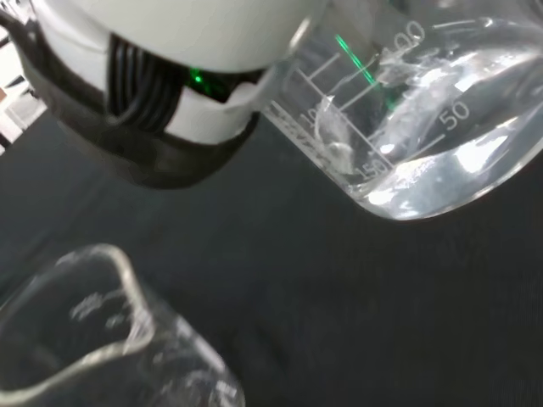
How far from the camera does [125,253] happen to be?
38.3 centimetres

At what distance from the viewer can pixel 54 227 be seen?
0.46 metres

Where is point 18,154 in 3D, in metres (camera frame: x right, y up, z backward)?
(-0.304, 0.059, -0.623)

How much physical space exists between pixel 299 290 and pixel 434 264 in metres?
0.07

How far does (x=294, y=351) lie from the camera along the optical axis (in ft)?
0.85

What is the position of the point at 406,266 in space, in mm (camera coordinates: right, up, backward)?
(68, -32, -267)

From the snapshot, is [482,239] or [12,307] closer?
[482,239]

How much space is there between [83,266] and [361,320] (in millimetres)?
230

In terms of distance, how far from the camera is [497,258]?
248mm

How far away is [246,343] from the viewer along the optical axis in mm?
276

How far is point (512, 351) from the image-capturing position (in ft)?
0.71

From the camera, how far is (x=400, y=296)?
10.08 inches

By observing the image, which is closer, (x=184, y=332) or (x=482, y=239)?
(x=482, y=239)

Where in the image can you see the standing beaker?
[94, 331]

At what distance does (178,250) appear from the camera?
358 millimetres

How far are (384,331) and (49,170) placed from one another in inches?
17.00

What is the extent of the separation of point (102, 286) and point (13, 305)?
0.08 metres

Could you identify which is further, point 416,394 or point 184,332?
point 184,332
